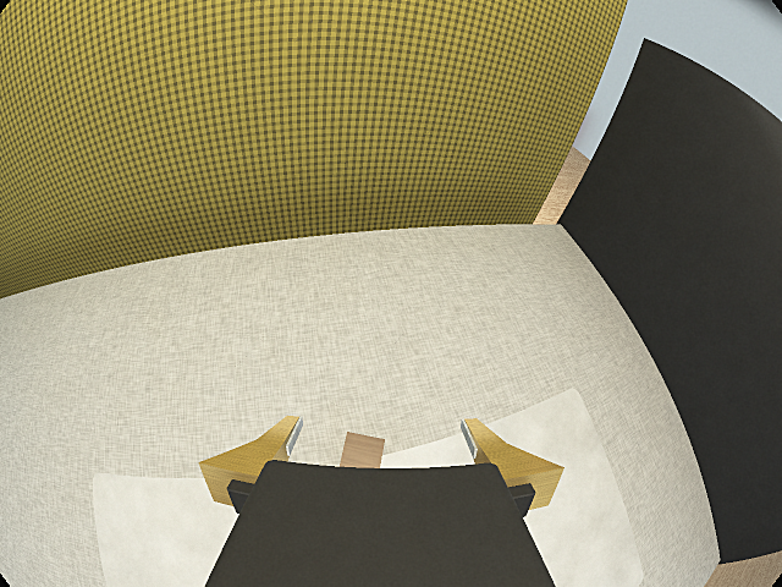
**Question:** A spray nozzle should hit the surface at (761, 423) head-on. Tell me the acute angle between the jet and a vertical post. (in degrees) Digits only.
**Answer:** 90

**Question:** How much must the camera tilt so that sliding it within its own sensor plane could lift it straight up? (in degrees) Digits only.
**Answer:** 51

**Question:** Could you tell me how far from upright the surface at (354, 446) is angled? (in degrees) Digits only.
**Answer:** 90

